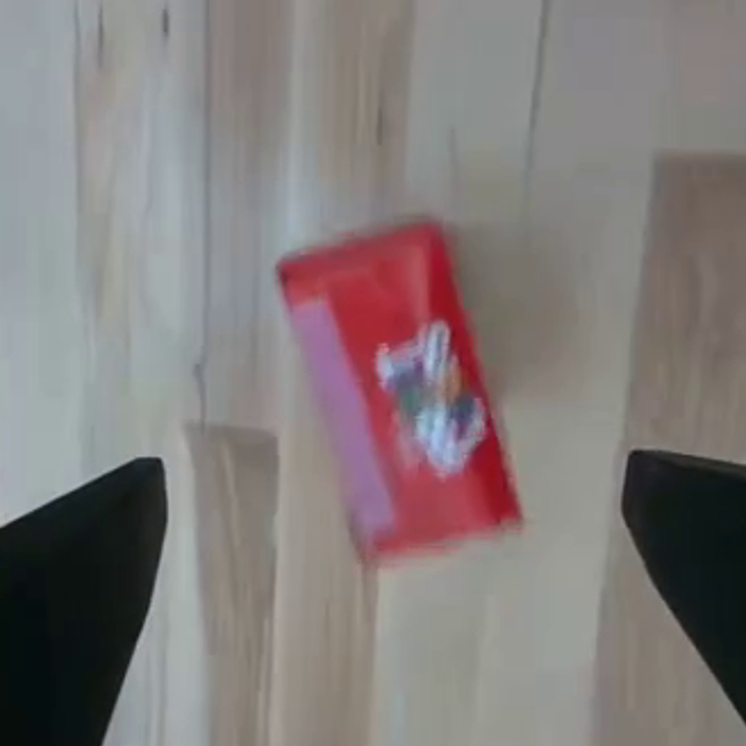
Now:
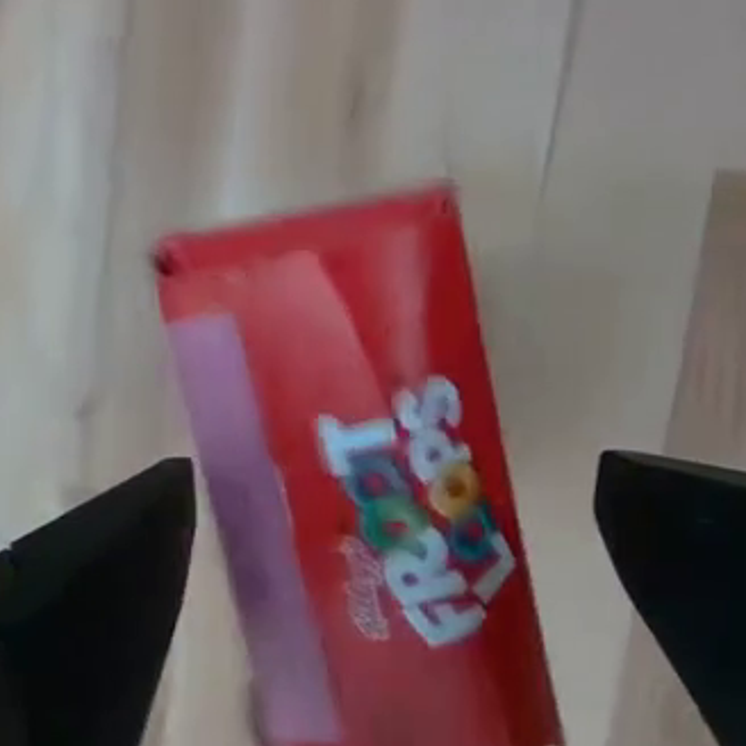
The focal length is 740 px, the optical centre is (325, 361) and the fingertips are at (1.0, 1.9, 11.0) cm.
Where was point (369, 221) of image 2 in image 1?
[395, 244]
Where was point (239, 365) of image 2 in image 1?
[333, 327]
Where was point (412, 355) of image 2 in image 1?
[424, 313]
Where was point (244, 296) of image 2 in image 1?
[331, 289]
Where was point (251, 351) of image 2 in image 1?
[338, 318]
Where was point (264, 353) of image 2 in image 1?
[345, 319]
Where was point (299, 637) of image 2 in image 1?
[371, 472]
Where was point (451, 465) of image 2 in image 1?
[447, 366]
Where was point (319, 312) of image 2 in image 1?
[373, 295]
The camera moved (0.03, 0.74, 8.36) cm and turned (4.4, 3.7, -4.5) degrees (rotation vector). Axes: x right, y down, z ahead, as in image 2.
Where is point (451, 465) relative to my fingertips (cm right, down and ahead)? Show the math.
Same point in image 1: (447, 366)
Lens distortion: small
Corrected for the turn = (447, 366) rotated by (-4.4, -3.7, 4.5) degrees = (396, 430)
Shift in x = 396 - 451 = -55 px
Pixels from centre = 396 - 325 = 71 px
Depth = (focal length * move right - pixels from centre * move ahead) / shift = (740 * 0.03 - 71 * 8.36) / (-55) = (22.2 - 593.56) / (-55) = -571.36 / (-55) = 10.4 cm
Right of the camera = (x - centre x) * depth / focal length = (451 - 325) * 10.4 / 740 = 1.8 cm
Down from the camera = (y - centre y) * depth / focal length = (465 - 361) * 10.4 / 740 = 1.5 cm
From the fingertips = (right, down, depth) - fingertips = (1.8, 1.5, 10.4) - (1.0, 1.9, 11.0) = (0.8, -0.4, -0.6) cm
If I closed now, would that point be between the fingertips? yes
